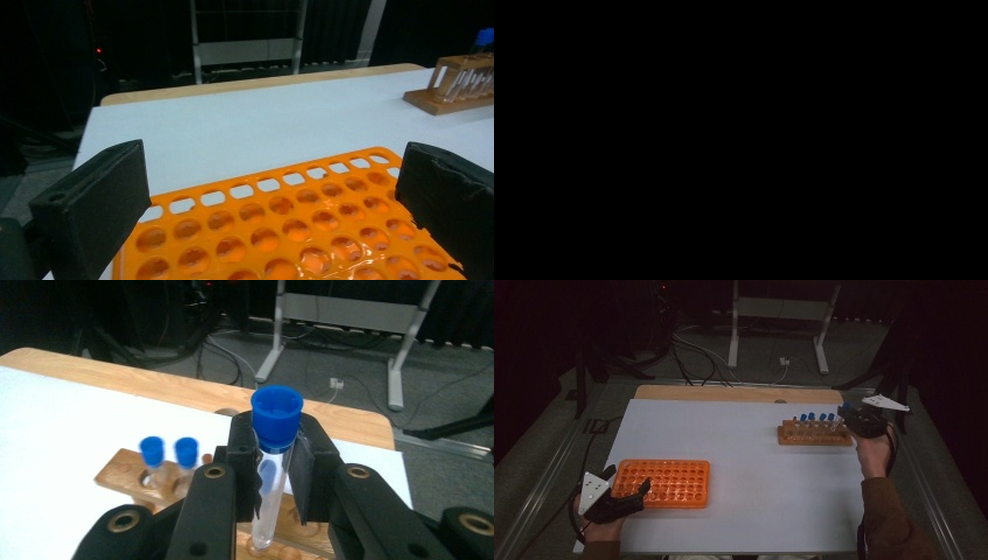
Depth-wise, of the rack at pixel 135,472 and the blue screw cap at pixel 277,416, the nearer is the blue screw cap.
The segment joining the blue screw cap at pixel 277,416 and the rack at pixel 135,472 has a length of 18 centimetres.
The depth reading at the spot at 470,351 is 177 centimetres.
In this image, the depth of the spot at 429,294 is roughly 124 centimetres.
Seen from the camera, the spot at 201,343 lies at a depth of 190 centimetres.
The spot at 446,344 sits 183 centimetres from the camera.
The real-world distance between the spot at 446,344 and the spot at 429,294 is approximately 81 centimetres.
